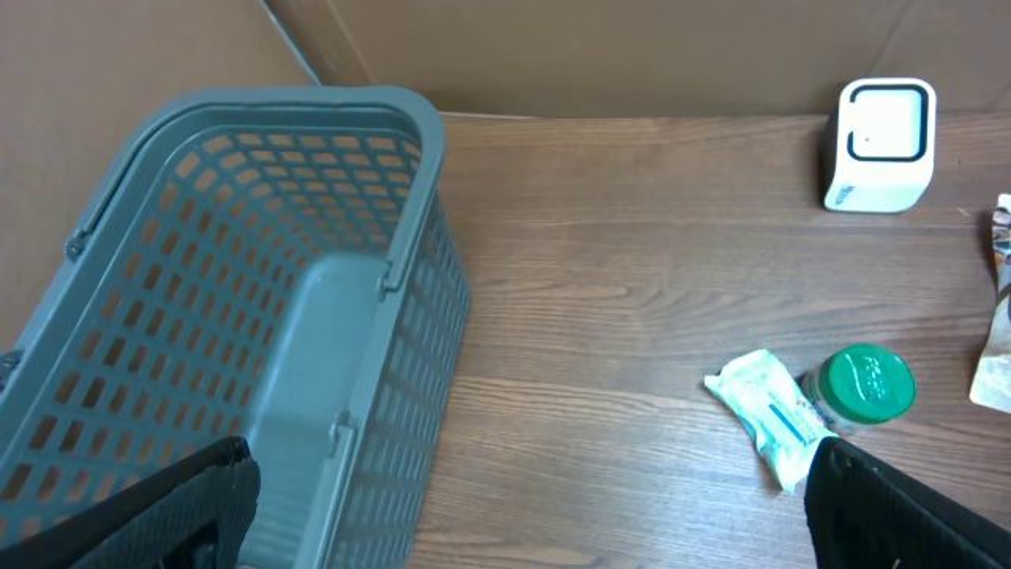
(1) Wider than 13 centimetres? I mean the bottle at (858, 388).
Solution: no
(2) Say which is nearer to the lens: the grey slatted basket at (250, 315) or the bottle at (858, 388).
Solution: the bottle
